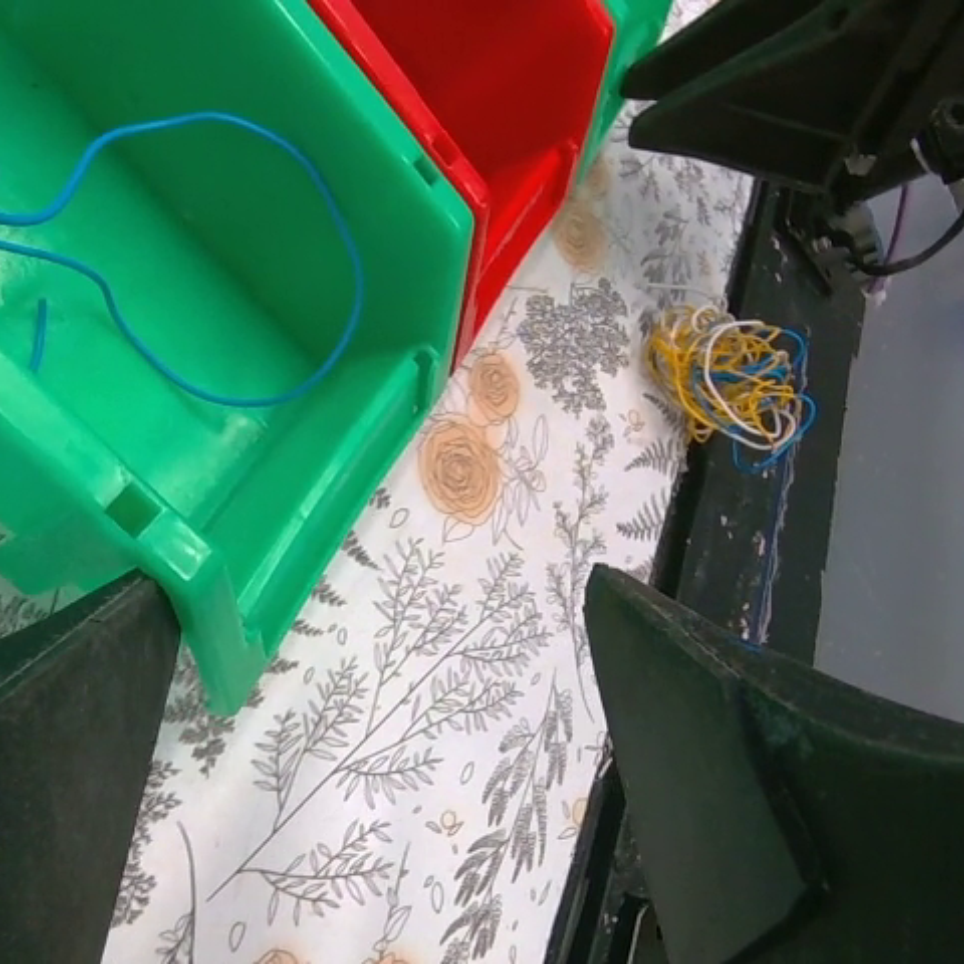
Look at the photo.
how far ahead along the gripper direction is the red plastic bin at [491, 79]
No need to be exact. Tell me briefly. Answer: Roughly 22 cm ahead of the tips.
left or right to line up w/ the red plastic bin? Tell me briefly. Answer: Hmm, right.
